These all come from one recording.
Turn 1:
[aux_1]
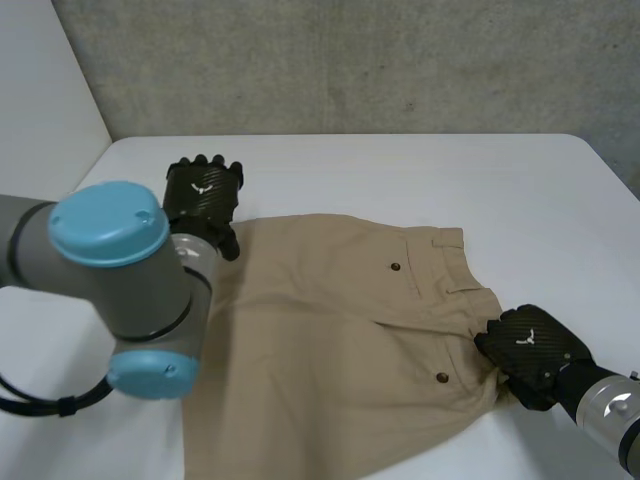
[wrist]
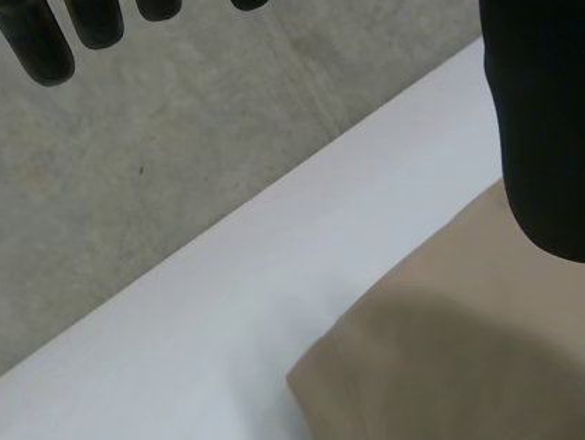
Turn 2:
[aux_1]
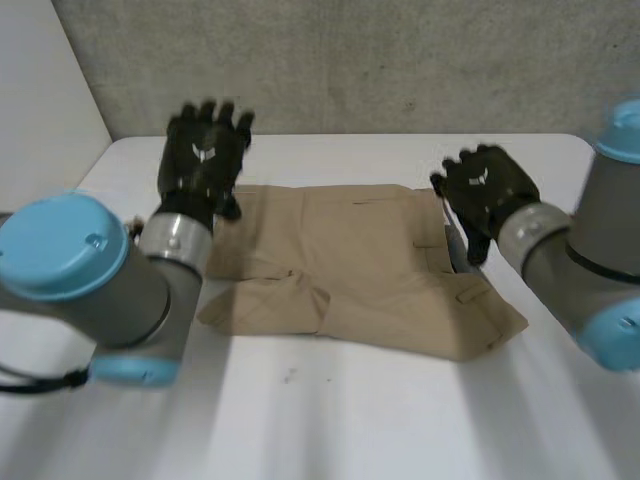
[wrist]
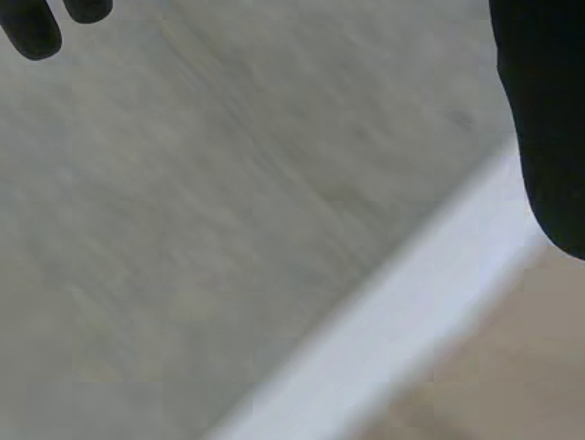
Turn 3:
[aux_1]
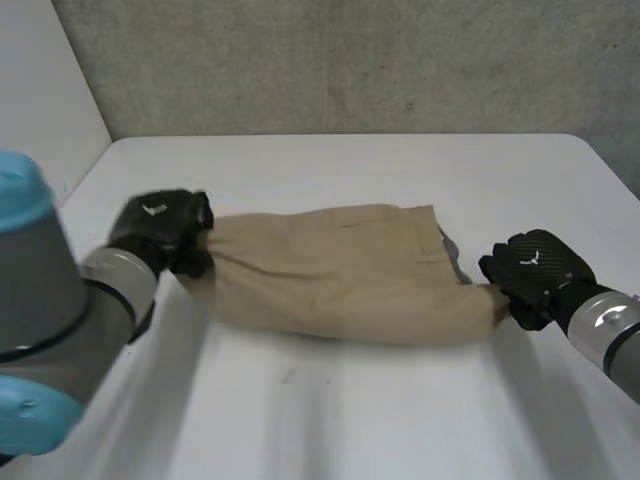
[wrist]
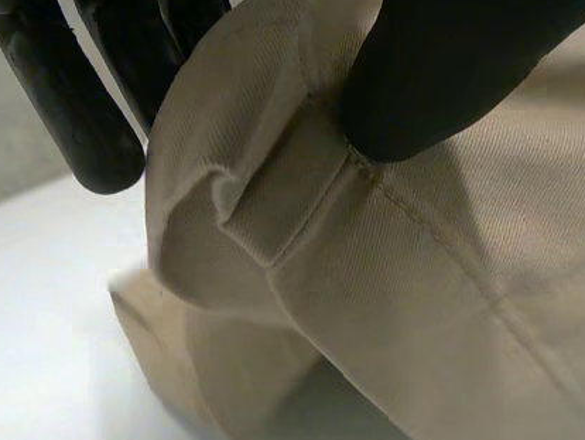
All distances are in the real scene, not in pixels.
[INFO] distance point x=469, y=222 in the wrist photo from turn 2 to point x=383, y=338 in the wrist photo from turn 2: 17.1 cm
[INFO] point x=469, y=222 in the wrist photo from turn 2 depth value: 61.7 cm
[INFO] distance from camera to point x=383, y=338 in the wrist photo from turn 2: 53.8 cm
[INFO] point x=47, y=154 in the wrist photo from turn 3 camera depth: 66.6 cm
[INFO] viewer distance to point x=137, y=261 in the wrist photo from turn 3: 43.1 cm
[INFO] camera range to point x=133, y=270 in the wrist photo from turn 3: 41.8 cm
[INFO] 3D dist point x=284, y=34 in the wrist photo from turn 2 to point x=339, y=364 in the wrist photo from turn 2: 37.8 cm
